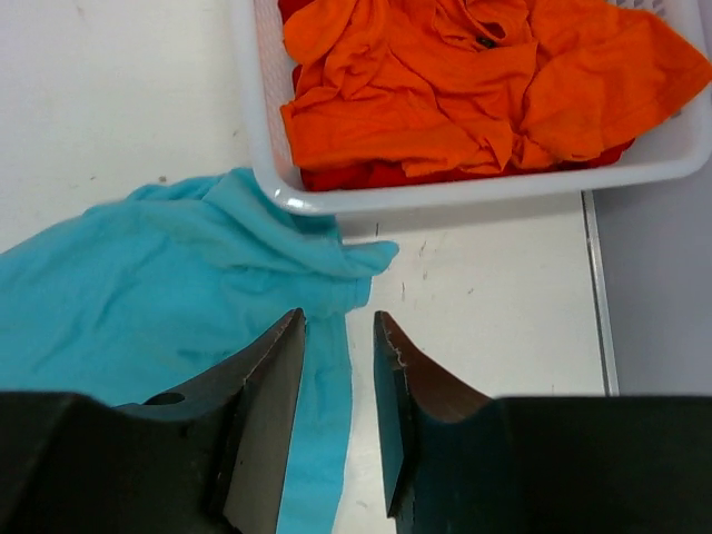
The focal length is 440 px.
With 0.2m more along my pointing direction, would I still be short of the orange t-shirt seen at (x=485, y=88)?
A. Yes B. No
A.
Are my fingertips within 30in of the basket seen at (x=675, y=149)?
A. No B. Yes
B.
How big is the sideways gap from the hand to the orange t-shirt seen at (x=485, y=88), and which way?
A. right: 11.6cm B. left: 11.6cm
A.
